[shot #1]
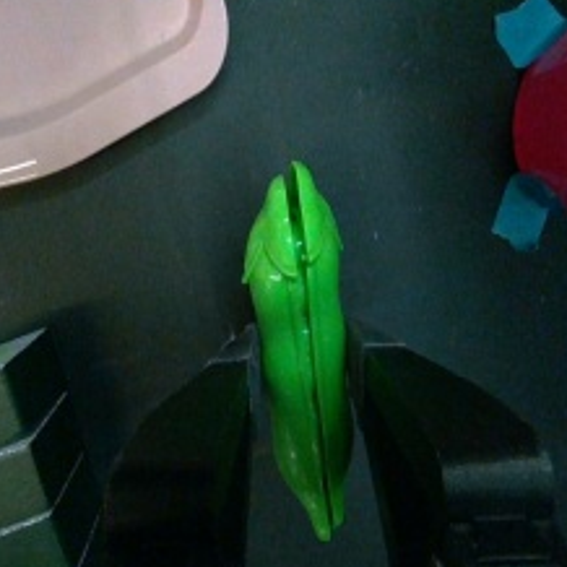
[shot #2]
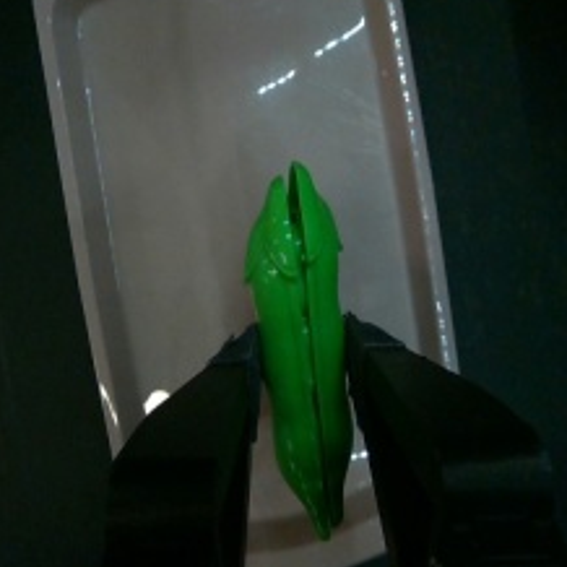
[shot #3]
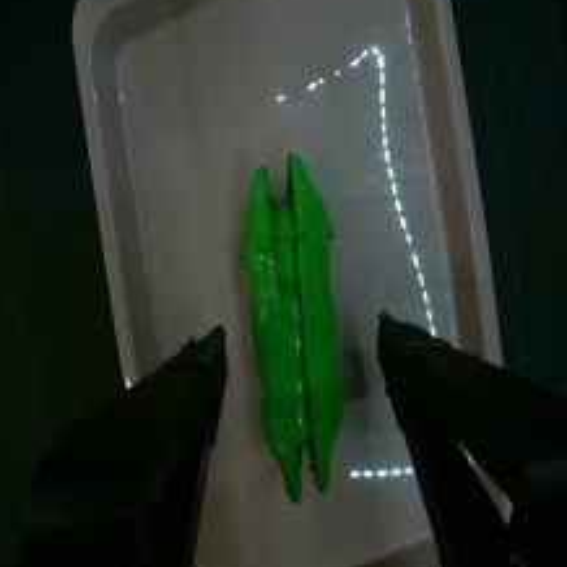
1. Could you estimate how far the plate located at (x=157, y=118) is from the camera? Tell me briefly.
That's 17.6 centimeters.
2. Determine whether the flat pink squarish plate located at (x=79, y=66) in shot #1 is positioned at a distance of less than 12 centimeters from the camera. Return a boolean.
False
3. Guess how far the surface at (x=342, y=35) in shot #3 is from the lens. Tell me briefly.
Roughly 17.0 centimeters from the viewpoint.
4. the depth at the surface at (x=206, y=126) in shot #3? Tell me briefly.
Close to 17.4 centimeters.
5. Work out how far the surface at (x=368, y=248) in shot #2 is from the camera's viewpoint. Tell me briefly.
18.2 centimeters.
